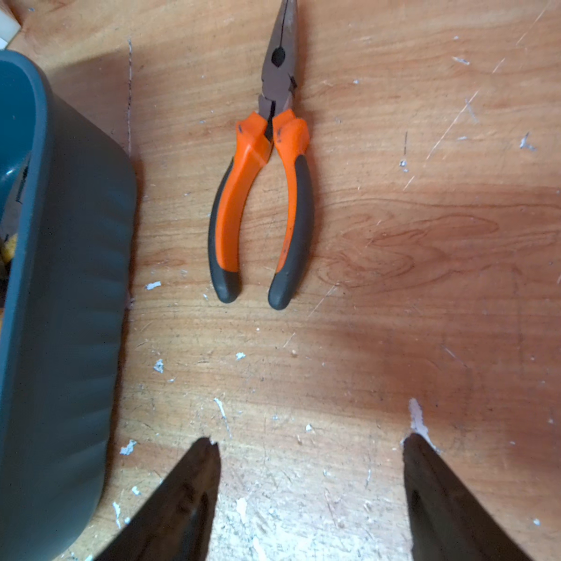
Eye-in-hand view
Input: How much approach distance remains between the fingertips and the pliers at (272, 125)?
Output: roughly 11.7 cm
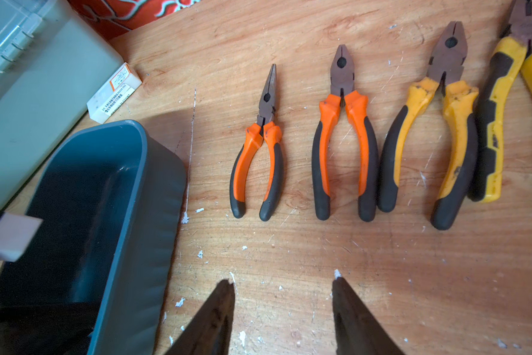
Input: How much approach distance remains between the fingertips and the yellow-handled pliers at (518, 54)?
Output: roughly 11.2 cm
